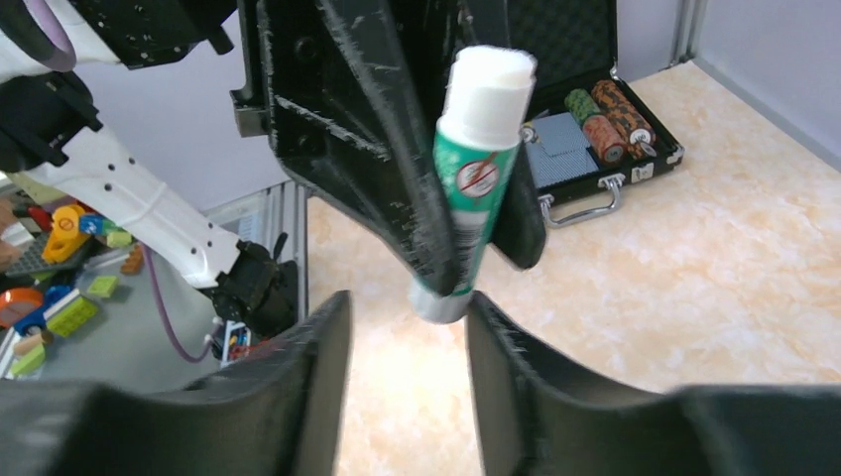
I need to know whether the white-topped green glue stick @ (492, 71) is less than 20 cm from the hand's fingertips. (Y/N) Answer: Y
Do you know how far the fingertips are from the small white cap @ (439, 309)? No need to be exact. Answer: I estimate 0.02 m.
